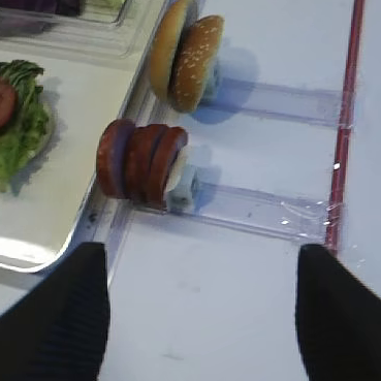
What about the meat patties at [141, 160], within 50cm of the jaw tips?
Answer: Yes
